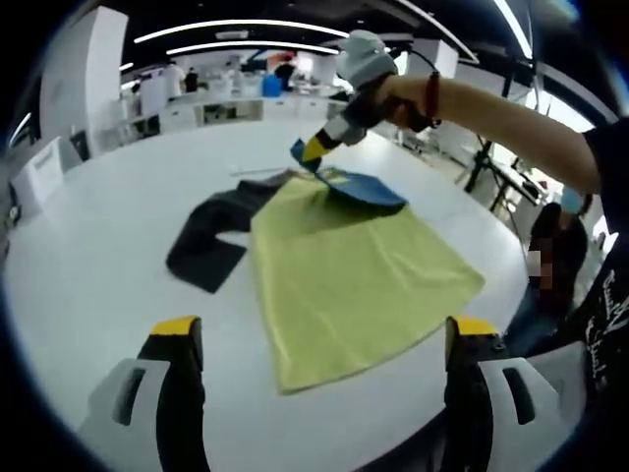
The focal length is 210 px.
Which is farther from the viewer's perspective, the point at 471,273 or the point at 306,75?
the point at 306,75

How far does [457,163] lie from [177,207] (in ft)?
16.143

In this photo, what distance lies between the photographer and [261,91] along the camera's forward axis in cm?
193.3

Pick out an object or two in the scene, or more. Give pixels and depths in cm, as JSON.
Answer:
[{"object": "black sleeve", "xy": [212, 236], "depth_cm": 29.1}]

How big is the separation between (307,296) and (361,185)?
323 mm

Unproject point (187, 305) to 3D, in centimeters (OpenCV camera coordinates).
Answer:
(-16.3, 8.9, 20.3)

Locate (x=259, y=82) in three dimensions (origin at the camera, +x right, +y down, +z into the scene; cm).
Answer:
(-69.7, -167.2, 182.8)

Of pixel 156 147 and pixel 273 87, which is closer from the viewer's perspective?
pixel 156 147

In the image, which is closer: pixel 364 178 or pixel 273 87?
pixel 364 178

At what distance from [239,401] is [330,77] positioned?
21.912 feet

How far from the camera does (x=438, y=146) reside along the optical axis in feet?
9.644

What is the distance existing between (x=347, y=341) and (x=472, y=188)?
3.134 ft

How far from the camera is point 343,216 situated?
1.237 feet

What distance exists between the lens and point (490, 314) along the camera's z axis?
243 millimetres

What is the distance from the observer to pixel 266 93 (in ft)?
6.422

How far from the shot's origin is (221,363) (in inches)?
6.45

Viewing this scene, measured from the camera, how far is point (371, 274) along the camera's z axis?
285 mm

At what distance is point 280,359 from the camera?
0.596ft
